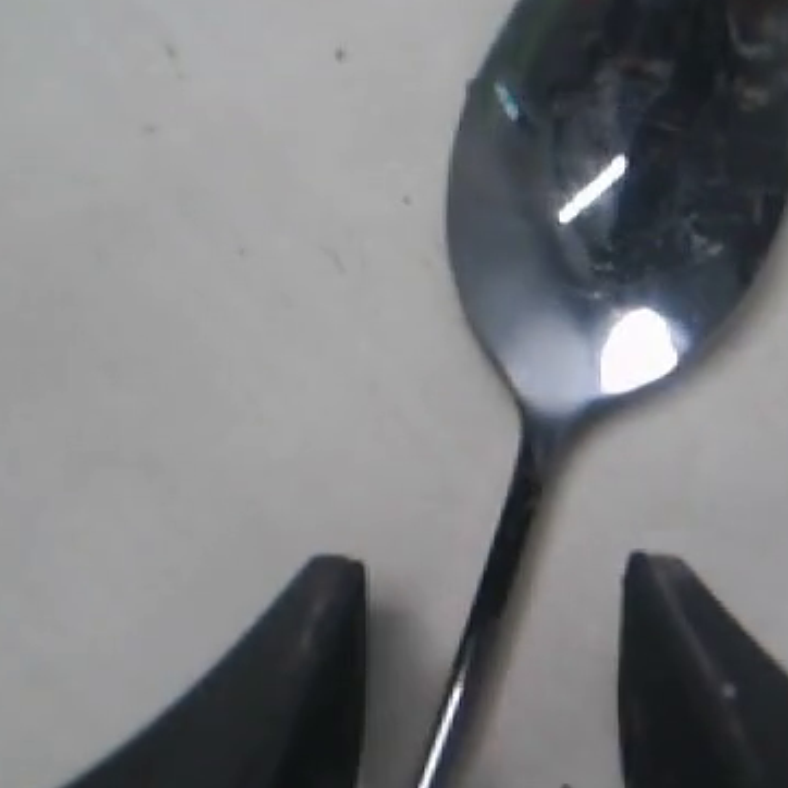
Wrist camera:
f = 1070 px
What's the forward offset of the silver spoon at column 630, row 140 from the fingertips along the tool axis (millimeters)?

22 millimeters

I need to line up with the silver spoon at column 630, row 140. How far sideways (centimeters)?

1.5 centimeters right

